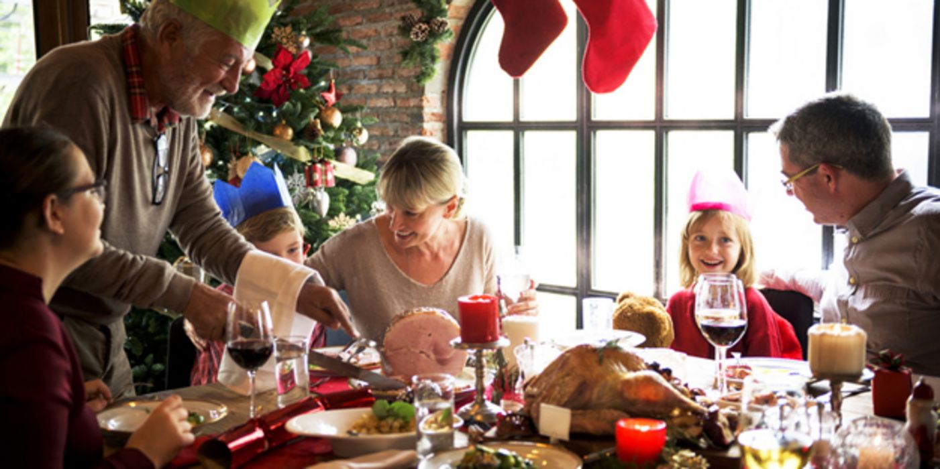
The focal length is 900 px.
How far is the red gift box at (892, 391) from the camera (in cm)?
168.2
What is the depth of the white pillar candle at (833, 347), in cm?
149.3
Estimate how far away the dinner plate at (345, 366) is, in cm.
223.4
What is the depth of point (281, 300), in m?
2.09
